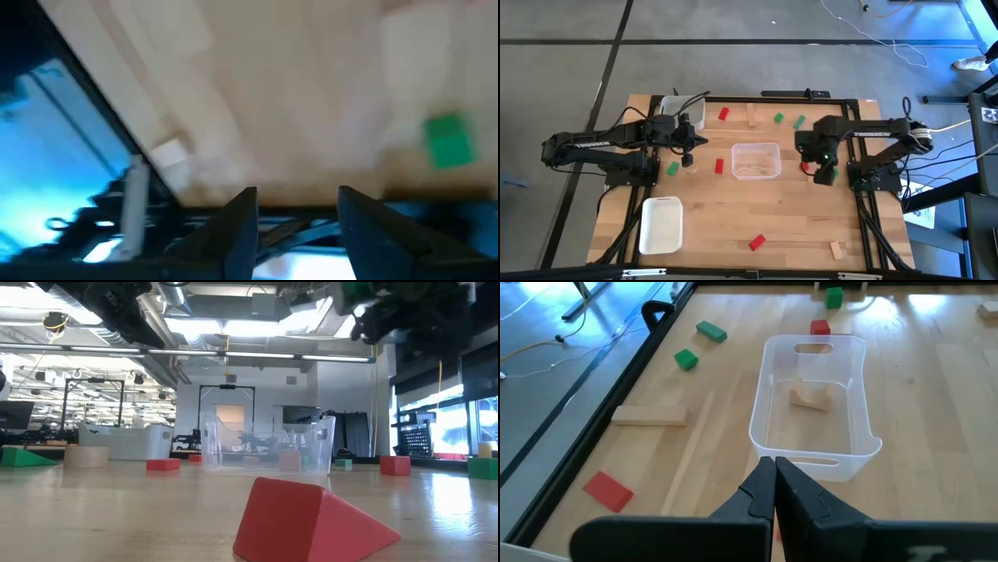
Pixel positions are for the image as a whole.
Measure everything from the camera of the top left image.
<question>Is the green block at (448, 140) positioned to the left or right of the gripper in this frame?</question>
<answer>Pretty sure it's right.</answer>
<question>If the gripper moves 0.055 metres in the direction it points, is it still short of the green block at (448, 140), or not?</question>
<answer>yes</answer>
